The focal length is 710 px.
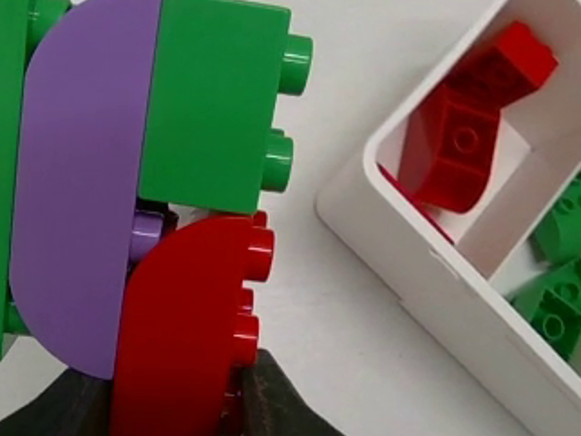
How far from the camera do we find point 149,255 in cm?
11.4

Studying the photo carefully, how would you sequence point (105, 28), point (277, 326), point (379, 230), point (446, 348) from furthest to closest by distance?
1. point (446, 348)
2. point (277, 326)
3. point (379, 230)
4. point (105, 28)

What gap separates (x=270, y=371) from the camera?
124 mm

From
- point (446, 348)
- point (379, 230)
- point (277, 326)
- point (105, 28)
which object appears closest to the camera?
point (105, 28)

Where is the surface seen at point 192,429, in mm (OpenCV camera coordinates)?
(-17, 37, 121)

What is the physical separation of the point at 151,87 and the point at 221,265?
30mm

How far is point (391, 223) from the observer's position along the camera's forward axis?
319 millimetres

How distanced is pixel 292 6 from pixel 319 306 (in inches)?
6.55

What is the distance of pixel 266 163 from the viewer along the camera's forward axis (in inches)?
4.49

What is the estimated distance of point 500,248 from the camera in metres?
0.359

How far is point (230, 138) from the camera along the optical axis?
4.36 inches

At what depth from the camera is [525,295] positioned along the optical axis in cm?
39.6

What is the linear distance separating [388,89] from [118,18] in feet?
1.065

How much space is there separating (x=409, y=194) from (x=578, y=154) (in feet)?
0.277

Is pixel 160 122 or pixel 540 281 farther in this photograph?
pixel 540 281

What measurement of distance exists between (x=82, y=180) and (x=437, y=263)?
0.756 ft

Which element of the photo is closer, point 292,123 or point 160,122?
point 160,122

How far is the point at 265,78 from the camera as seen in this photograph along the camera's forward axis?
0.359 feet

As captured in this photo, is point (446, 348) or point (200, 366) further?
point (446, 348)

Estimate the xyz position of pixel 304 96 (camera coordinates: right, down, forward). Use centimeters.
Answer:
(0.7, -6.6, 40.1)

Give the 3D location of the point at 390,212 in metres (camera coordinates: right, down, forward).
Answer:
(0.041, -0.002, 0.310)

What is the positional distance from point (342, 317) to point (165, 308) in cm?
27.9

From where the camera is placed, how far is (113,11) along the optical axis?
0.107m
